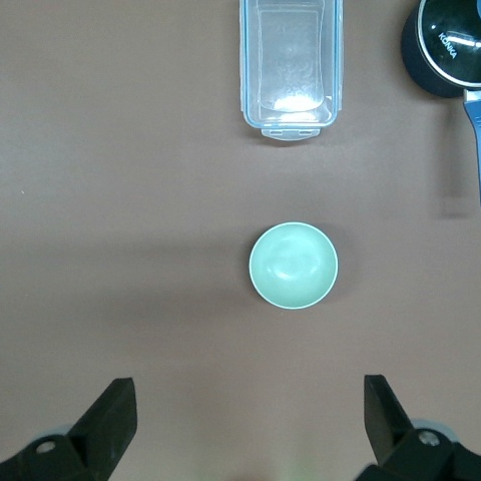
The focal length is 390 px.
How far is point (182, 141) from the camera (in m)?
0.612
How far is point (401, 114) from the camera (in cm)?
60.6
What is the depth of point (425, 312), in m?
0.654
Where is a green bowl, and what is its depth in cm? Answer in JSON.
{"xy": [295, 260], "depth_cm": 63.8}
